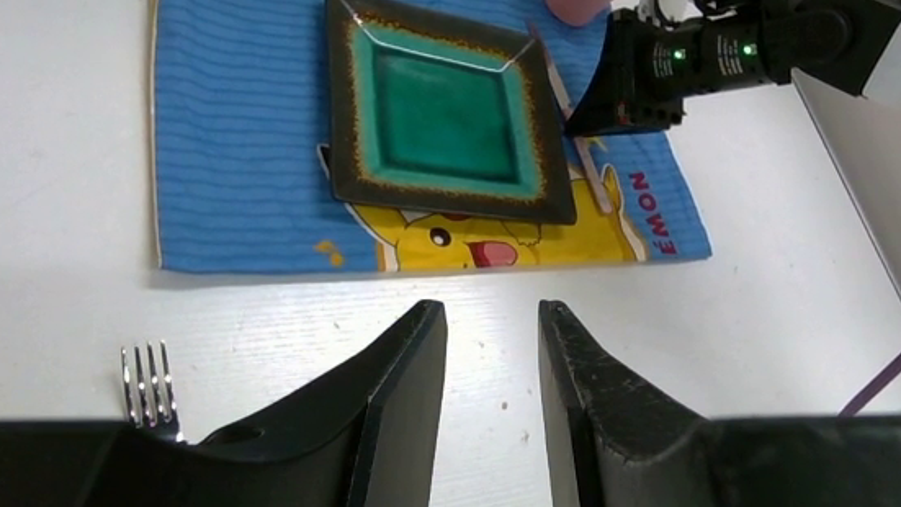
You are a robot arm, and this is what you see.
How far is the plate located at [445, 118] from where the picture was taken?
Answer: I'd say 0.537 m.
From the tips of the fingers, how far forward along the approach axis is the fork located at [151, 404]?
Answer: 0.070 m in the pointing direction.
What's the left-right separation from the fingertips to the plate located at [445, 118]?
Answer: Estimate: 0.050 m left.
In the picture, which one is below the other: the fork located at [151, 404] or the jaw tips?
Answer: The fork located at [151, 404] appears below the jaw tips in the picture.
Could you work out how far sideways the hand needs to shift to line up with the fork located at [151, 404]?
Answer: It's 0.195 m left.
